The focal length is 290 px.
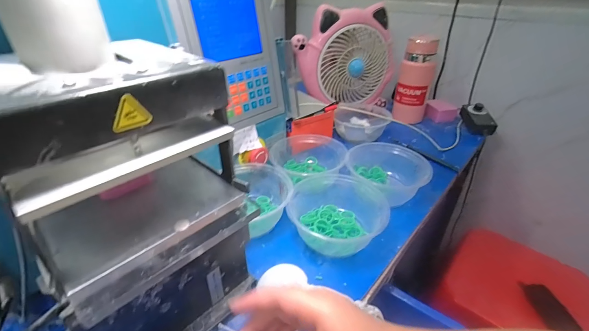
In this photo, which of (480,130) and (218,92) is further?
(480,130)

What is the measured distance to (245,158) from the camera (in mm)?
487

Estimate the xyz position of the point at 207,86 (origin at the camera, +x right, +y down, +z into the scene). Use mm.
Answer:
(-62, -56, 204)

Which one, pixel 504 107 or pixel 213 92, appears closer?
pixel 213 92

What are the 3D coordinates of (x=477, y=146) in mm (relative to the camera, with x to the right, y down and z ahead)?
(421, -44, 662)

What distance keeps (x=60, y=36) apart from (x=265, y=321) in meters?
0.253

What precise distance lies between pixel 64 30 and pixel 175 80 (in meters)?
0.083

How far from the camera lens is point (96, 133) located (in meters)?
0.164

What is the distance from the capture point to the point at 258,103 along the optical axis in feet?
1.556

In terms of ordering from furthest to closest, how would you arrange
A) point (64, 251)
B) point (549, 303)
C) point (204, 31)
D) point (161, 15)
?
point (549, 303) > point (204, 31) > point (161, 15) > point (64, 251)

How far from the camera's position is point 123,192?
0.840 feet

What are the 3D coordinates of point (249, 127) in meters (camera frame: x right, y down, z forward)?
(-0.074, -0.062, 0.474)

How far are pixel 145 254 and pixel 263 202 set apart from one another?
0.886 ft

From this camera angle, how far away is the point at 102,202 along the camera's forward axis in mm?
244

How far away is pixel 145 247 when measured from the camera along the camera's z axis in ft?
0.689

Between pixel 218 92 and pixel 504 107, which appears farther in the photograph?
pixel 504 107

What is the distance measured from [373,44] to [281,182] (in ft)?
1.376

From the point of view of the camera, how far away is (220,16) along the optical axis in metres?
0.394

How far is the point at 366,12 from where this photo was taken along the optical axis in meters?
0.640

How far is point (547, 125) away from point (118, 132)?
27.95 inches

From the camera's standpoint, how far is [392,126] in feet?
2.348

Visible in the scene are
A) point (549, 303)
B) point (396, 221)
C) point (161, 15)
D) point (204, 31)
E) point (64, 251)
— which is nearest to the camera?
point (64, 251)

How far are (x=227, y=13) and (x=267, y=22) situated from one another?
0.072 m
